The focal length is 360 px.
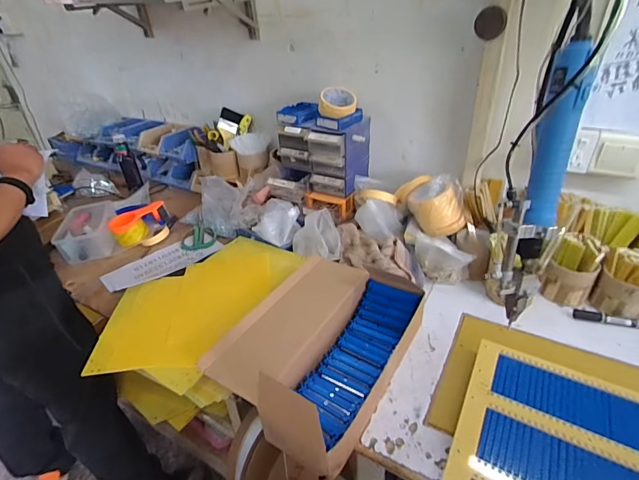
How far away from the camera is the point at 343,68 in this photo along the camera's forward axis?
1.05 m

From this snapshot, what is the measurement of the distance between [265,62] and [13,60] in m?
1.85

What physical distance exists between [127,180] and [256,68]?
68.7 cm

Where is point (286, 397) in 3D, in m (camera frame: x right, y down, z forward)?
(-0.045, 0.212, 0.487)

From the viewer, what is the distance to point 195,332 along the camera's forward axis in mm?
710

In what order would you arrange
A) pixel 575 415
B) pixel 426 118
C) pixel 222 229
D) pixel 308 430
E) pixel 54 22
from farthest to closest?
pixel 54 22, pixel 222 229, pixel 426 118, pixel 575 415, pixel 308 430

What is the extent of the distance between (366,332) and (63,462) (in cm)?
132.2

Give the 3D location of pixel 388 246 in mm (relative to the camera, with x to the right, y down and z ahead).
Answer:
(172, 17, 899)

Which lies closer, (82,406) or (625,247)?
(625,247)

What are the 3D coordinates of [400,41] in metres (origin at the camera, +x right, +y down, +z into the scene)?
(0.209, -0.510, 0.931)

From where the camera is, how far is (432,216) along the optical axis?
933mm

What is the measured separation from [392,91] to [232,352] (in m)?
0.81

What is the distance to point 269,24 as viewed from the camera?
108.4cm

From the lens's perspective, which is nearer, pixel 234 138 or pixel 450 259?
pixel 450 259

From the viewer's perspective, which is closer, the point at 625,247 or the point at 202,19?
the point at 625,247

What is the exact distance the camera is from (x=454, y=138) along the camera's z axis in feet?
3.06

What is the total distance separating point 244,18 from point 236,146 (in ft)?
1.24

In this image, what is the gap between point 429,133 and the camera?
38.93 inches

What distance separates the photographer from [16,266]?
32.43 inches

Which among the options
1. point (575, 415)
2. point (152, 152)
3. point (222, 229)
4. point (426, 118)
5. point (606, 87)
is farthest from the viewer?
point (152, 152)

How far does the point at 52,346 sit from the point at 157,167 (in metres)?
0.84

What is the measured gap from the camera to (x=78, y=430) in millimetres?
1018

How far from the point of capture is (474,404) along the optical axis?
0.58m
